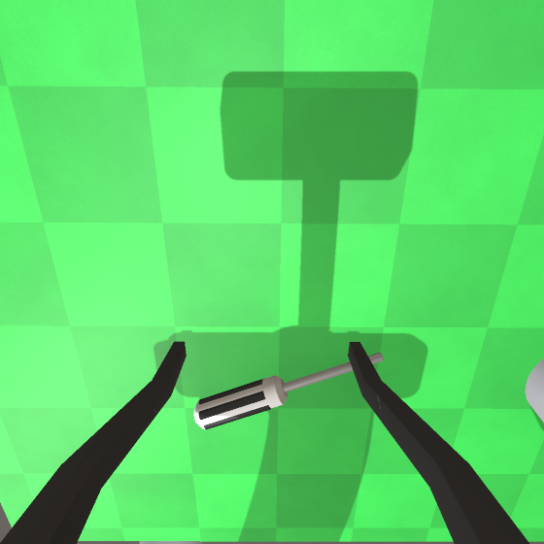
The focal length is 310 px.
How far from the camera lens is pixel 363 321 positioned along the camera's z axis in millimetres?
172

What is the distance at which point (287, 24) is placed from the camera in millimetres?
124

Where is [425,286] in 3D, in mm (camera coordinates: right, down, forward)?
(81, 7, 164)

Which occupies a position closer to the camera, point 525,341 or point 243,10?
point 243,10

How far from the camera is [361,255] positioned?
0.519ft

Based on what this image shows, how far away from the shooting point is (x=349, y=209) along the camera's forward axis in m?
0.15

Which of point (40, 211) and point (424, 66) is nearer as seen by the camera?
point (424, 66)

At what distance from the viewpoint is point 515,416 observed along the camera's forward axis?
0.20m

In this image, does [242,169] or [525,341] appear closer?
[242,169]

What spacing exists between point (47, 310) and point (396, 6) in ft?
0.71

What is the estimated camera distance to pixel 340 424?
0.20 meters

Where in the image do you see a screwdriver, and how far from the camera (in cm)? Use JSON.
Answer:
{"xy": [258, 396], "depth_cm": 17.0}

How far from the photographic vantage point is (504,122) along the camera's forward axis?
0.448ft

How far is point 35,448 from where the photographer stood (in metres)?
0.20

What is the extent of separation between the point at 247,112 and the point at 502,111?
0.11 meters

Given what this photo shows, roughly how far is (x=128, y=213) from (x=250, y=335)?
0.09 m

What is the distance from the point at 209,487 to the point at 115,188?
205mm

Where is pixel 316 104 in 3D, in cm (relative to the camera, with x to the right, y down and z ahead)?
(1.9, -7.2, 13.4)
